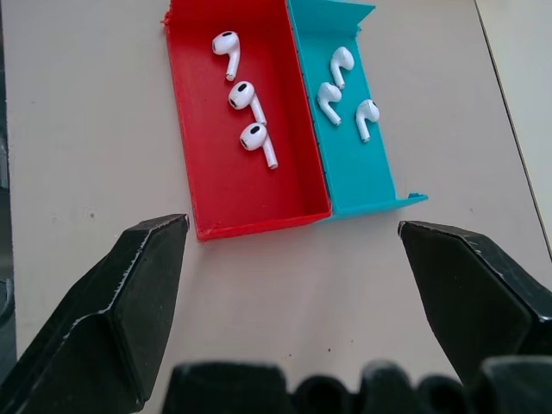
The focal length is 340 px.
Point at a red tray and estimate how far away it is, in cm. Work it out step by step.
Pixel: (240, 197)
Endpoints: (181, 121), (307, 102)
Apparent size = sqrt((307 - 181)^2 + (121 - 102)^2) = 127 px
True size ≈ 7.7 cm
Depth = focal length * true size / apparent size = 340 * 7.7 / 127 = 20.6 cm
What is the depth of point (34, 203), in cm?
17.3
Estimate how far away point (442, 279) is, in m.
0.082
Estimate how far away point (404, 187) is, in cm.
24.7
